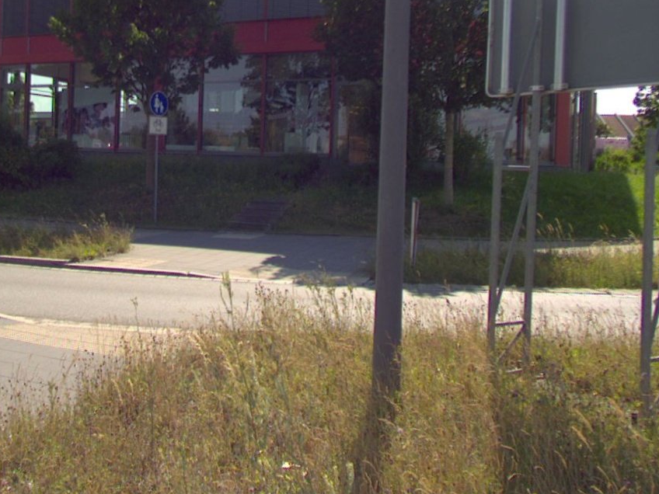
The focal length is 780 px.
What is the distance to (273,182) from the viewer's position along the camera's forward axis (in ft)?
72.5

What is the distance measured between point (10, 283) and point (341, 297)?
4.28 m

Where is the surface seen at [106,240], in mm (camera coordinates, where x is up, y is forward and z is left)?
(74, 13090, 3837)

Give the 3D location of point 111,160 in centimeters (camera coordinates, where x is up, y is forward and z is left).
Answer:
(275, 2509, 723)

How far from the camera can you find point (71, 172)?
22.6 meters

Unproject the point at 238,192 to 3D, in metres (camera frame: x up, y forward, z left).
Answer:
(1.43, 21.24, 2.47)

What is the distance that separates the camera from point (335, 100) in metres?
25.7

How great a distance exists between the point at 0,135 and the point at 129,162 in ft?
14.7

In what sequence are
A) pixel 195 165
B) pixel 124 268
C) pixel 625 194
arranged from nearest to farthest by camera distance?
pixel 124 268 < pixel 625 194 < pixel 195 165

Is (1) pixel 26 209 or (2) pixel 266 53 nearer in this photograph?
(1) pixel 26 209

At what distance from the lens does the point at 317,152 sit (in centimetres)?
2707

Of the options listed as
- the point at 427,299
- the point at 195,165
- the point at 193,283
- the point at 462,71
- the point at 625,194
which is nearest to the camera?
the point at 427,299

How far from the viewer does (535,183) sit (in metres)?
5.45

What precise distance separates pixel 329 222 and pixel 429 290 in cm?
768

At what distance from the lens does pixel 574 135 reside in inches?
1162

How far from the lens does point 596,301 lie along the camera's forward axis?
10.4 m

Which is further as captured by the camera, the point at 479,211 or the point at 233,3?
the point at 233,3

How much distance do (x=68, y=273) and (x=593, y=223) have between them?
12825 mm

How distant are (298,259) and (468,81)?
605 cm

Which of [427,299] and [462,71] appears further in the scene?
[462,71]

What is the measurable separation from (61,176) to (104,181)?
155 cm

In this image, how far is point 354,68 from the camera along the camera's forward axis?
18.0 meters

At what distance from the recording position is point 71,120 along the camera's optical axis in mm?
28976
